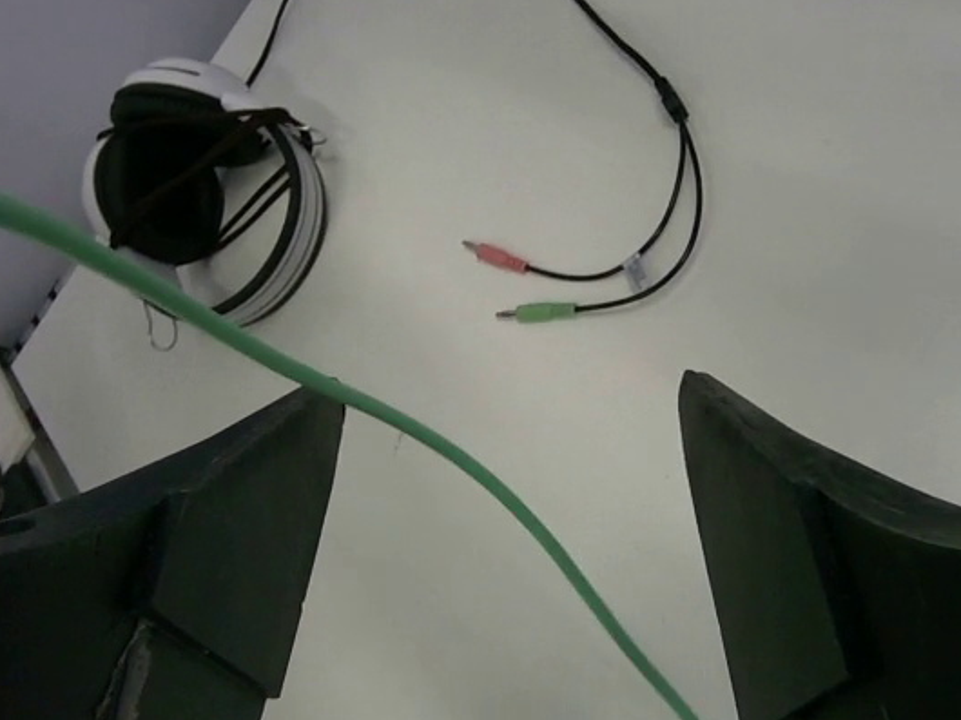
Prompt: Scrolling through this picture from its lower end, which of the red plug or the headphones do you come across first?
Response: the red plug

Prompt: Scanning the image from right to left, would you reach the headphones after or before the gripper?
Response: after

Prompt: Of the red plug and the headphones, how many sit further right in the photo than the headphones: one or none?
Response: one

